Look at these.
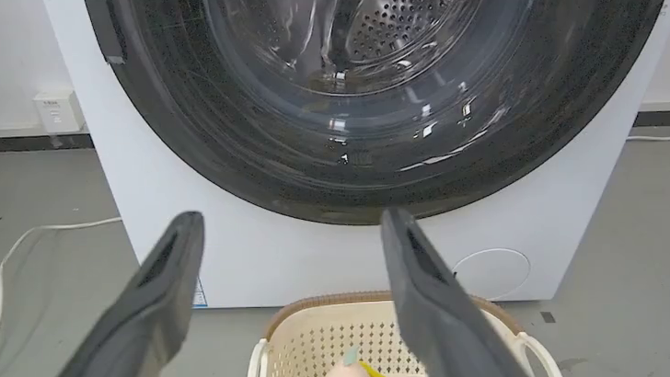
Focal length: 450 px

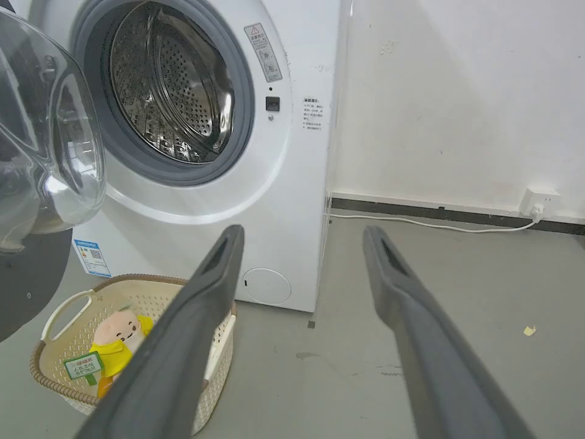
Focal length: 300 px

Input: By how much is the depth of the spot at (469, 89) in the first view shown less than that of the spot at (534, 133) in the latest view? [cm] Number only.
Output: 39.3
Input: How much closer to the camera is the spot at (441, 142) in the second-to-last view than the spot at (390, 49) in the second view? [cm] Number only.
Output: 36.1
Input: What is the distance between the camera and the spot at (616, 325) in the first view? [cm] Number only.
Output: 69.3
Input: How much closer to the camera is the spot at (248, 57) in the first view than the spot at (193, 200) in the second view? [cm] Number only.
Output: 12.6
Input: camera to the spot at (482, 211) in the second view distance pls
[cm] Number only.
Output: 102.3
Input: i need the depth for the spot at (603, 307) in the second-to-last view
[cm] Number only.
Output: 71.8
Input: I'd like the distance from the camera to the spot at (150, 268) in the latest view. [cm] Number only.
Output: 70.8
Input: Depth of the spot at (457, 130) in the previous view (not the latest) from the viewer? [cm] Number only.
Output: 47.1
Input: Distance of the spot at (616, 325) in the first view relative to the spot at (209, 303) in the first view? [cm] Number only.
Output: 61.9
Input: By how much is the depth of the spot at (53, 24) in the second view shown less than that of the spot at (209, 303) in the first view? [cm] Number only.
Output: 19.3
